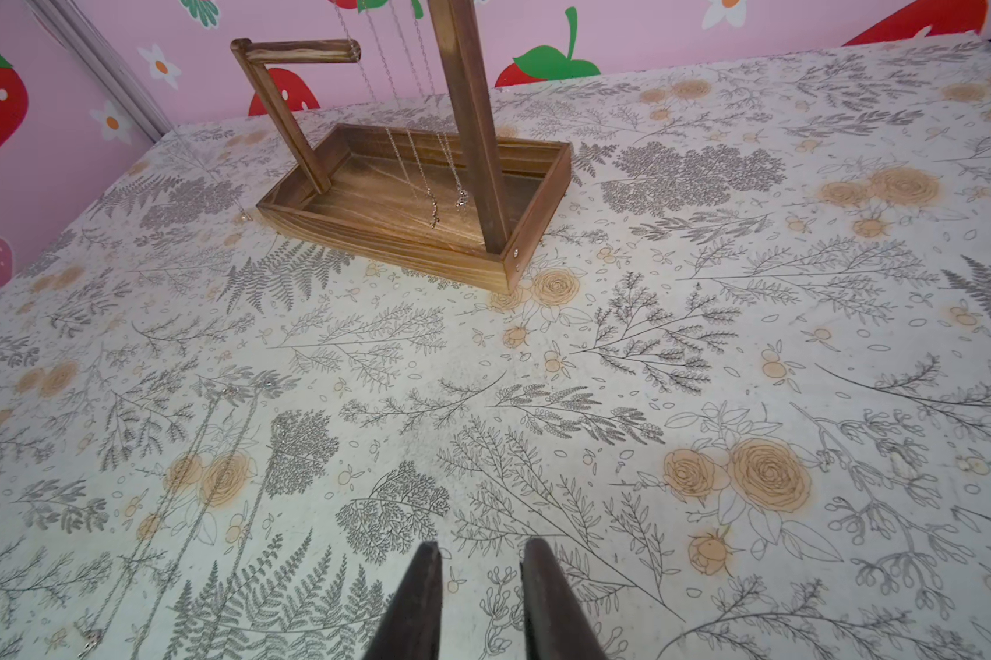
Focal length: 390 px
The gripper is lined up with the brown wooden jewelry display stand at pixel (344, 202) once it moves 161 mm to the left and 19 mm up.
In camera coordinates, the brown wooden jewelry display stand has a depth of 458 mm.
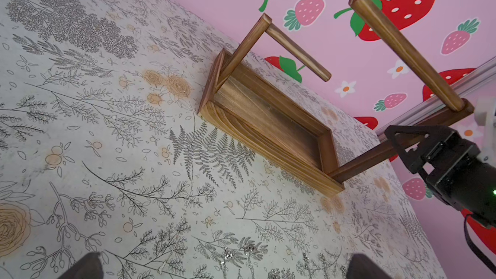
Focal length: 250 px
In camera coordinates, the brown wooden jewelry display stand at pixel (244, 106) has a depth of 451 mm.
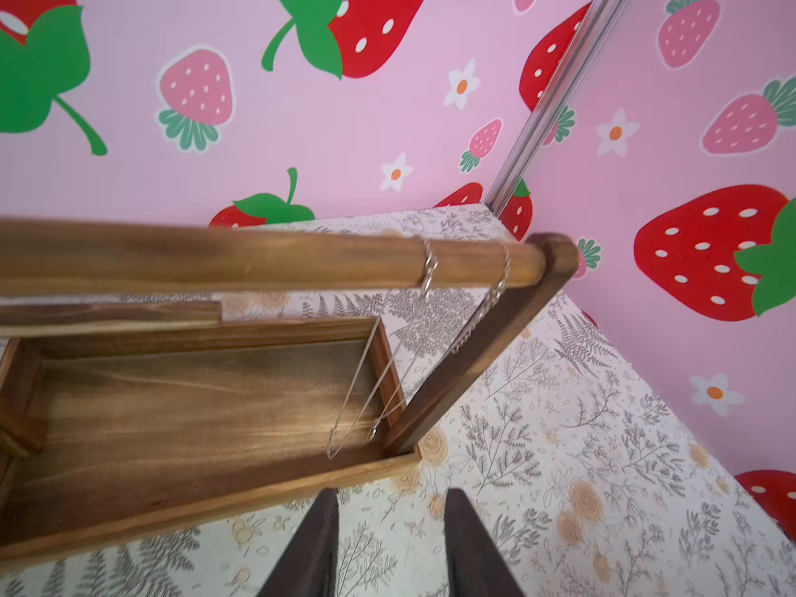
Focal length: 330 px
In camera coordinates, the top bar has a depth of 83 mm.
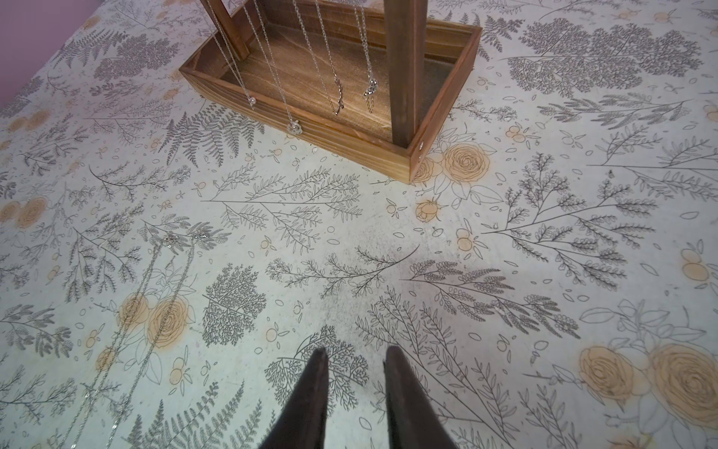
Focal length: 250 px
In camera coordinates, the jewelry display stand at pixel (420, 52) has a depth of 154 mm.
